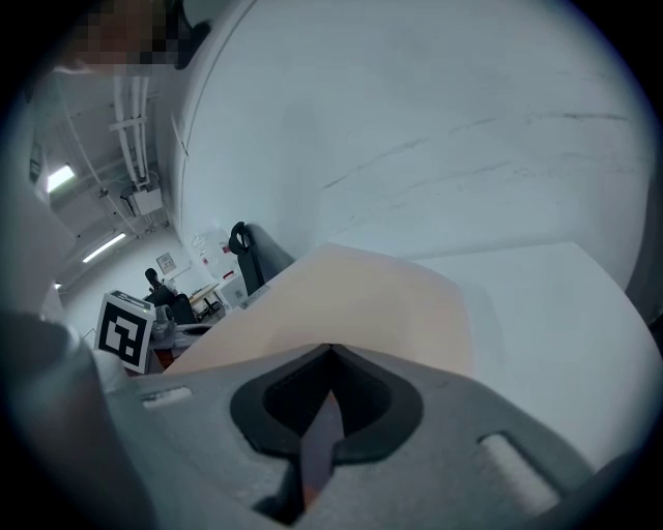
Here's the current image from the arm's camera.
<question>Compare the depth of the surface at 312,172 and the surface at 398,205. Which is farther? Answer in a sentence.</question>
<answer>The surface at 312,172 is farther.</answer>
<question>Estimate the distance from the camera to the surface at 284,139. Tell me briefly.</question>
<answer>About 47.8 cm from the camera.</answer>
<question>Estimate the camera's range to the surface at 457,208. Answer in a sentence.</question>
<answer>The depth is 32.5 cm.</answer>
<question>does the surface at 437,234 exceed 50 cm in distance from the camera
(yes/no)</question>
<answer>no</answer>
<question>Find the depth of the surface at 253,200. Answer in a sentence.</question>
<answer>The depth is 74.5 cm.</answer>
